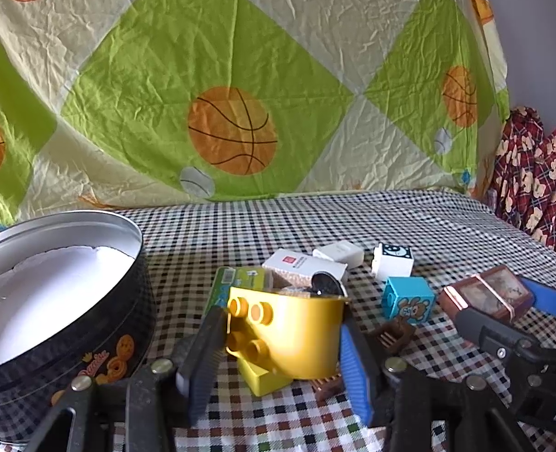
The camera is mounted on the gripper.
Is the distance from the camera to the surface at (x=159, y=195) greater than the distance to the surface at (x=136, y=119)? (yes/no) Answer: yes
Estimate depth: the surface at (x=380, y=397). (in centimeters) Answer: 6.5 centimeters
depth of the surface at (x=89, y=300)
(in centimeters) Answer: 22.0 centimeters
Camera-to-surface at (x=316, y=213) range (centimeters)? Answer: 46.8 centimeters
